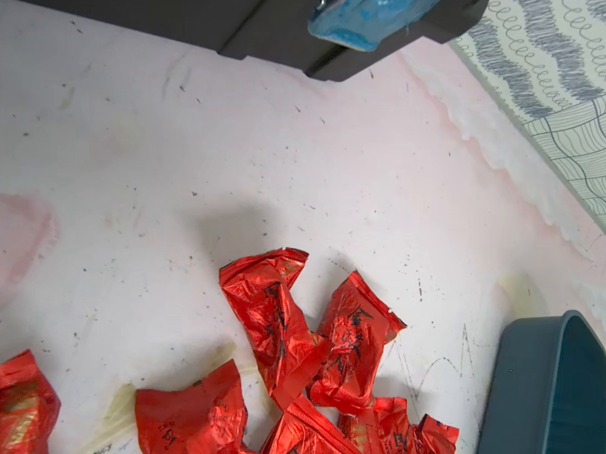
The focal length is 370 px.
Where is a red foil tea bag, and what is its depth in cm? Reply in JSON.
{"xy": [192, 423], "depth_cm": 18.0}
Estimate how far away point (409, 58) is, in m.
0.359
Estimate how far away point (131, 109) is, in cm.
20.3
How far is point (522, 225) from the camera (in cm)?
47.9
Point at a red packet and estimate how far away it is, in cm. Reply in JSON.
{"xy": [292, 350], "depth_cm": 23.2}
